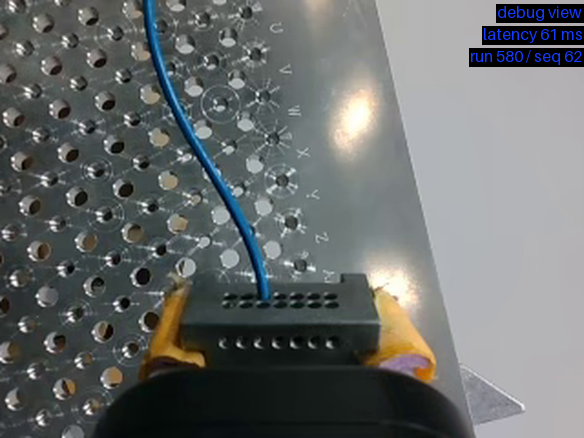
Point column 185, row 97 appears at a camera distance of 25.0 centimetres.
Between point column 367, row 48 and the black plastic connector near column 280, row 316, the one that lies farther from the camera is point column 367, row 48.
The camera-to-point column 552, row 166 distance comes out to 28.0 centimetres.
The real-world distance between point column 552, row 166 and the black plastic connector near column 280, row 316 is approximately 22.1 centimetres.
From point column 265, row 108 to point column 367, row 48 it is 5.7 centimetres.
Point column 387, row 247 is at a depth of 25.5 centimetres.
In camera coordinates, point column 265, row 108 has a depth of 25.4 centimetres.
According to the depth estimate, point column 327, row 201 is 25.4 centimetres from the camera.
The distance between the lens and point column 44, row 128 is 24.1 centimetres.
